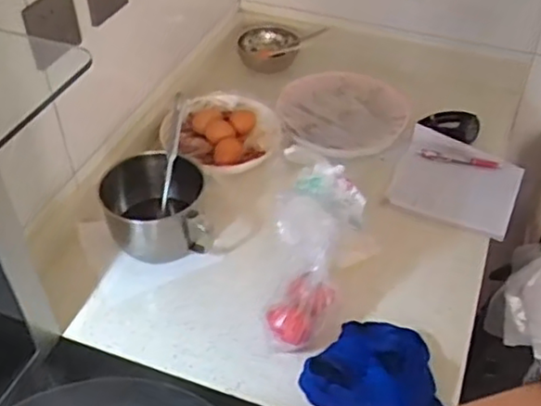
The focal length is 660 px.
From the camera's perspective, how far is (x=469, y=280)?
0.916m

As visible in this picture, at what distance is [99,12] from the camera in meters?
0.922

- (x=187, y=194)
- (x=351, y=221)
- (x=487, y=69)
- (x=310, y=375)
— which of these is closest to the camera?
(x=310, y=375)

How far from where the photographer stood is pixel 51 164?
94.6 cm

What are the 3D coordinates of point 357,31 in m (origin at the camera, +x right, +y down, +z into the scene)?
(0.169, -0.332, 1.260)

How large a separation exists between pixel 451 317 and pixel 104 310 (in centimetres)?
46.0

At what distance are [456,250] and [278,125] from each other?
36.6cm

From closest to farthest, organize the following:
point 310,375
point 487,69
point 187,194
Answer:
point 310,375 < point 187,194 < point 487,69

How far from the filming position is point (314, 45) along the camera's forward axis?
124.8 cm

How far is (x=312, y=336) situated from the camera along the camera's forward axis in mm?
831

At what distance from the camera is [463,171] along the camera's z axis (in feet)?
3.547

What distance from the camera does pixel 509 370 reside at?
51.10 inches

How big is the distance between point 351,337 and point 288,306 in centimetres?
8.8

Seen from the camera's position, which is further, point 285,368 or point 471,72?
point 471,72

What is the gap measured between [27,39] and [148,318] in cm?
38.6

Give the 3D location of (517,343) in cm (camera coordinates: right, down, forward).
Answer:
(48.4, 27.5, 128.8)

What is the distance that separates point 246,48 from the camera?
1295mm

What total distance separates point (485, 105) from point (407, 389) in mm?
715

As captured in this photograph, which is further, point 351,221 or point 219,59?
point 219,59

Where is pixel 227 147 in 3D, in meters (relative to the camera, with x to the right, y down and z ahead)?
(-0.069, -0.090, 1.072)

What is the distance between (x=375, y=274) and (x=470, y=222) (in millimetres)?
193

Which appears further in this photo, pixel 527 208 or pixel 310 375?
pixel 527 208

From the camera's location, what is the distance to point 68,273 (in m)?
0.954
